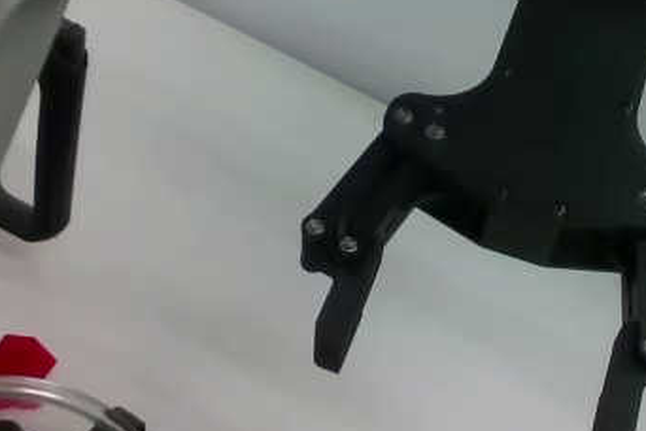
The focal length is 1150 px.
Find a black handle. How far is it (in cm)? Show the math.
Pixel: (40, 222)
Edge pixels: (17, 237), (88, 64)
Span in the image = sqrt((88 - 17)**2 + (237 - 64)**2) = 187 px
True span ~ 7.8 cm
Distance = focal length * true span / span in the image = 1150 * 7.8 / 187 = 48.0 cm
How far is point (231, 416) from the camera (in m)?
0.459
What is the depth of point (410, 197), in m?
0.338
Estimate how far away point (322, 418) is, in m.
0.484
